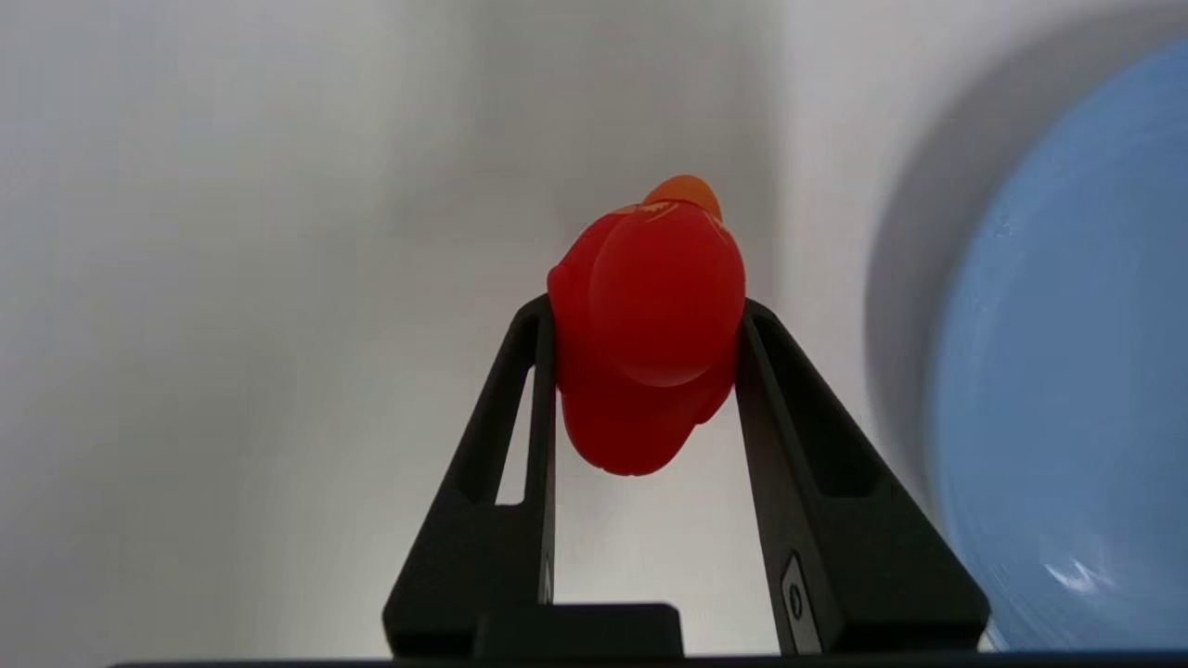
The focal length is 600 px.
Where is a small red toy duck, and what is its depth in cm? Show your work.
Pixel: (650, 276)
Edge pixels: (557, 335), (740, 317)
Apparent size = sqrt((740 - 557)^2 + (335 - 317)^2) = 184 px
Actual size: about 3.3 cm
Distance = focal length * actual size / apparent size = 600 * 3.3 / 184 = 10.8 cm
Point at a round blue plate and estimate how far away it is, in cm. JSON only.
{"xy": [1058, 409], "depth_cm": 17.0}
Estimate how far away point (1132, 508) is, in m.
0.171
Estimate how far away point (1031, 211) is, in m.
0.158
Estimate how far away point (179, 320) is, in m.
0.164
